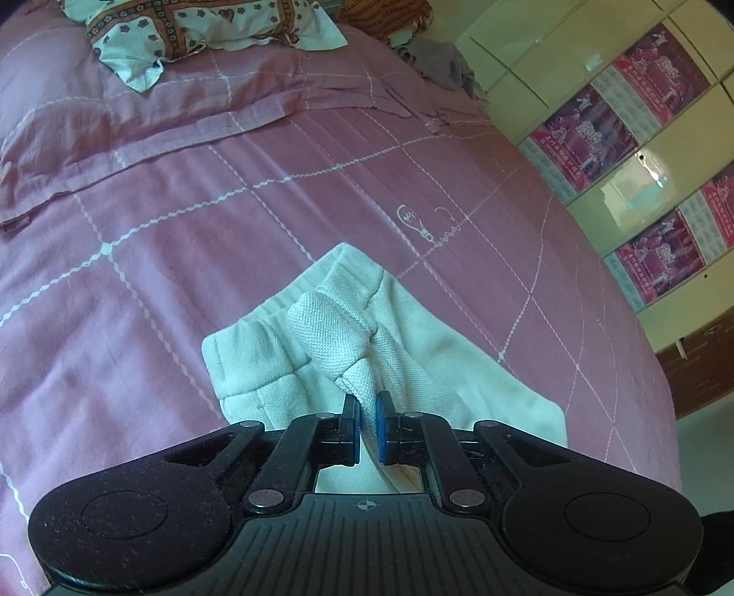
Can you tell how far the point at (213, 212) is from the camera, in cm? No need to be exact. 26 centimetres
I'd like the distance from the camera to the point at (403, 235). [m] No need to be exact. 0.39 metres
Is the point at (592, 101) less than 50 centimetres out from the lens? no
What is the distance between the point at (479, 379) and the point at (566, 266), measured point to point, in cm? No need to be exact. 57 centimetres
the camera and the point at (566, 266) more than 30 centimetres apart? yes
